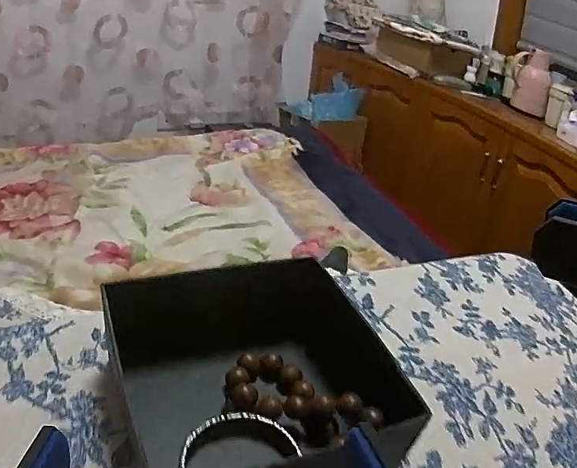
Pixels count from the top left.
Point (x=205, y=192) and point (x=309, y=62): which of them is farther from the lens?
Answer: point (x=309, y=62)
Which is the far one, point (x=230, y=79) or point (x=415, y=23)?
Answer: point (x=230, y=79)
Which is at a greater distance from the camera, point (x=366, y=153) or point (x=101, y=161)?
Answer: point (x=366, y=153)
